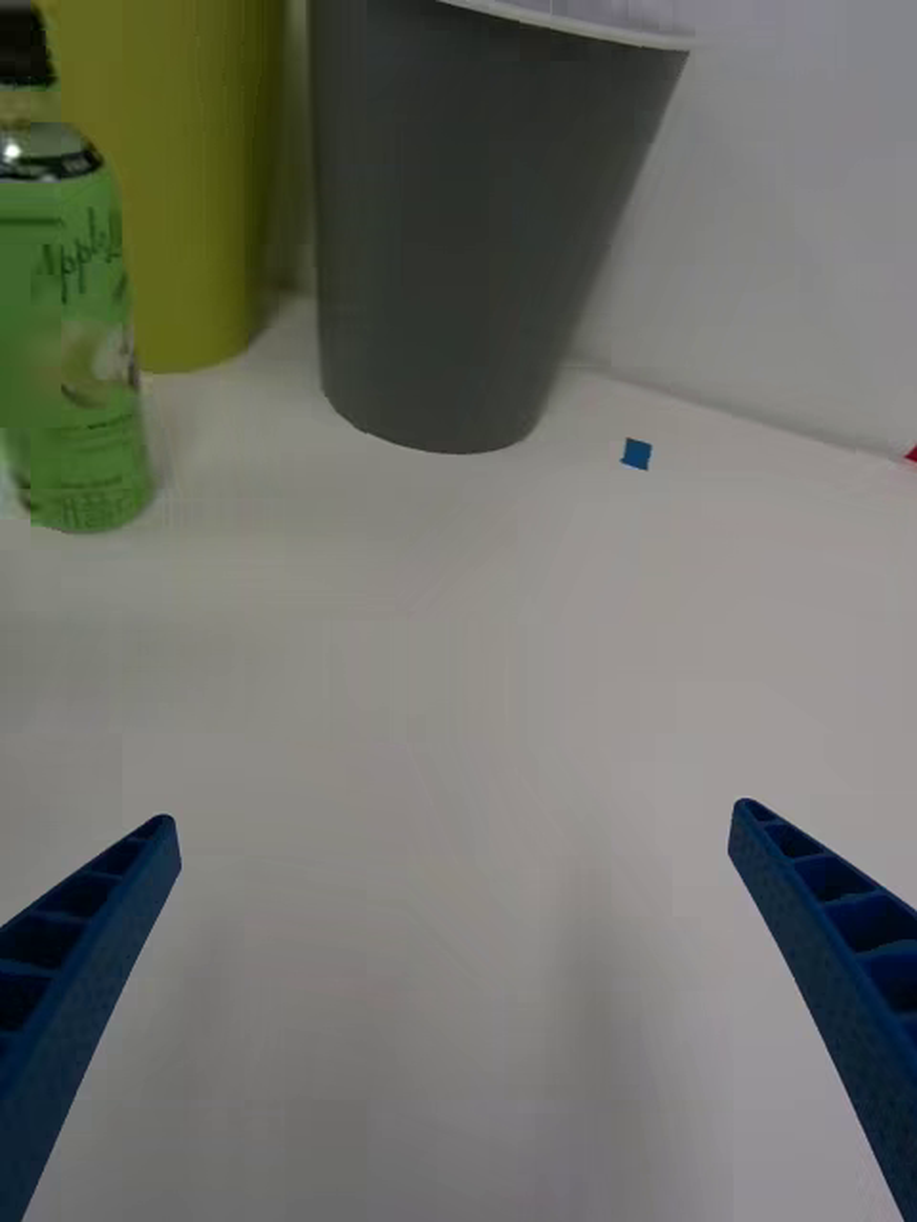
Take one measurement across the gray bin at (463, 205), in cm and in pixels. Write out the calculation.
Actual span ~ 22.0 cm
Edges: (415, 448), (501, 19)
Span in the image = sqrt((501 - 415)**2 + (448 - 19)**2) = 438 px
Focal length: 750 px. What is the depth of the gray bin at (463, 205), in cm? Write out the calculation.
Distance = focal length * actual span / span in the image = 750 * 22.0 / 438 = 37.7 cm
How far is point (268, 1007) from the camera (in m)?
0.237
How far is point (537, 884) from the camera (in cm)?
28.3
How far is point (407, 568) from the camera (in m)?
0.393
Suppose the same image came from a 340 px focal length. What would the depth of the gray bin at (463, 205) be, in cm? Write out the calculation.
Distance = focal length * actual span / span in the image = 340 * 22.0 / 438 = 17.1 cm
